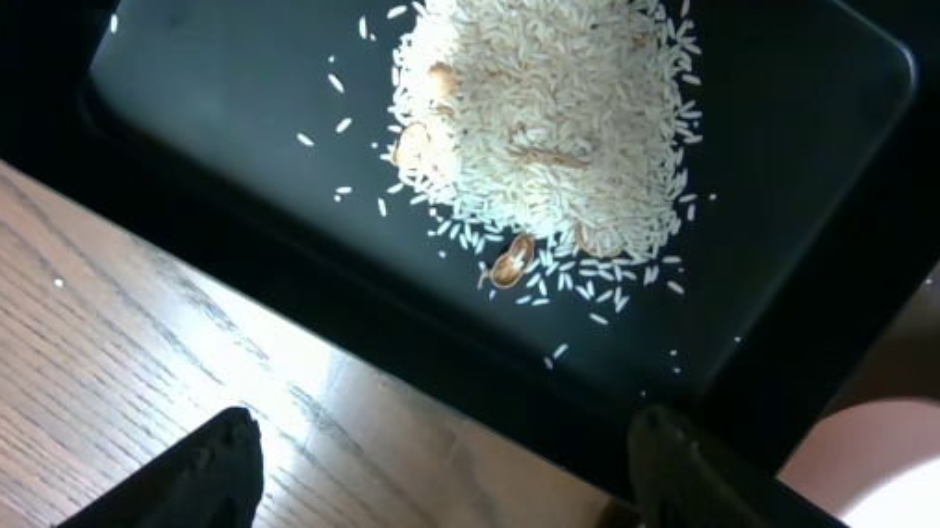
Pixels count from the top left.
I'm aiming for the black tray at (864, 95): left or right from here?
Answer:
Right.
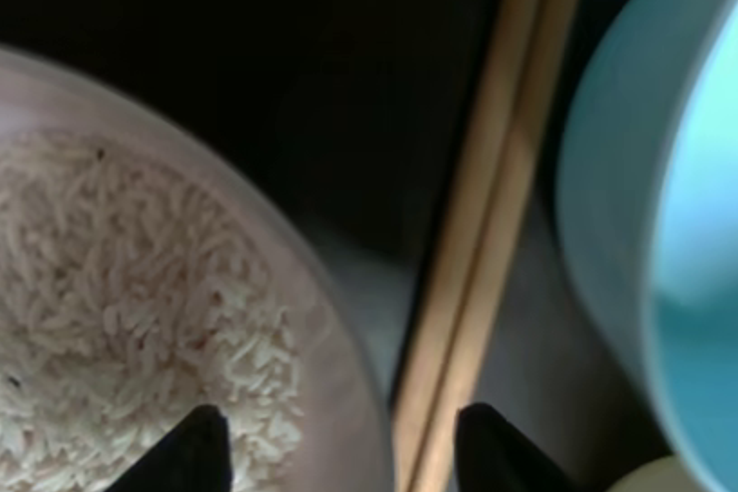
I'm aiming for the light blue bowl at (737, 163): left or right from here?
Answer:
Right.
